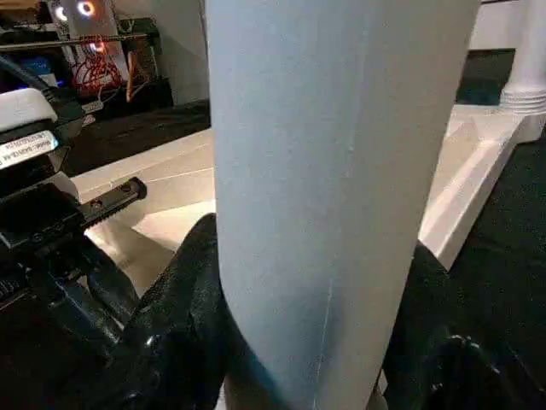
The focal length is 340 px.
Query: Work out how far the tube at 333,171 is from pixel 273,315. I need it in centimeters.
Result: 3.0
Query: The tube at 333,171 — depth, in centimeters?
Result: 5.1
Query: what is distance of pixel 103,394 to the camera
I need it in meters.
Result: 0.049
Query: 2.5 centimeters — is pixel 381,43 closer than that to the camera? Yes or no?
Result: No.
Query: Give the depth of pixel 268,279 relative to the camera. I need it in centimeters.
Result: 6.1
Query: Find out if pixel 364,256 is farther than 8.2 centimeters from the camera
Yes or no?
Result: No.
